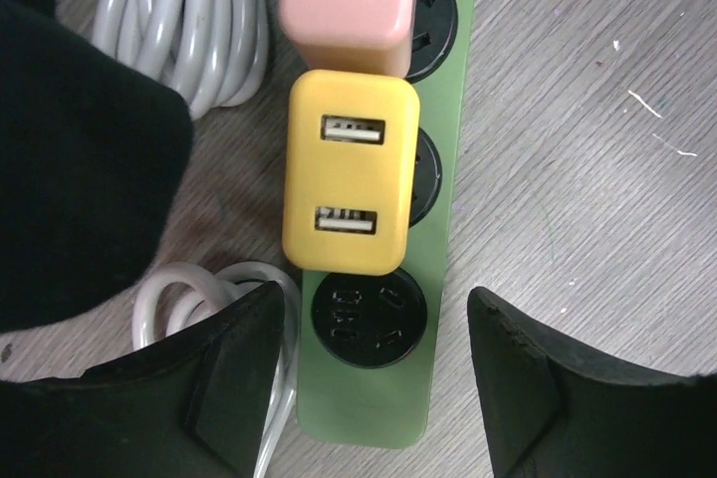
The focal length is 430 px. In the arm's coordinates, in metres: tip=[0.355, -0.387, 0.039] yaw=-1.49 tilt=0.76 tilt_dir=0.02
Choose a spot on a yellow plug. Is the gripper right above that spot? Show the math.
Yellow plug: pixel (354, 117)
Spot straight below the gripper: (374, 293)
Offset right in the image ≈ -0.005 m
Offset up in the image ≈ 0.049 m
Image right, in the arm's axes = (cos(yaw), sin(yaw)) = (cos(-1.49), sin(-1.49)) = (0.081, -0.997)
Image up, in the arm's axes = (-sin(yaw), cos(yaw)) = (0.997, 0.081)
Move = offset right * image right + offset up * image up = -0.005 * (0.081, -0.997) + 0.049 * (0.997, 0.081) = (0.048, 0.009) m
Target = tip + move = (0.355, -0.387) + (0.048, 0.009) = (0.403, -0.378) m
Length of the move = sqrt(0.048^2 + 0.009^2) = 0.049 m
Lined up (within 0.02 m)? 0.049 >= 0.02, so no
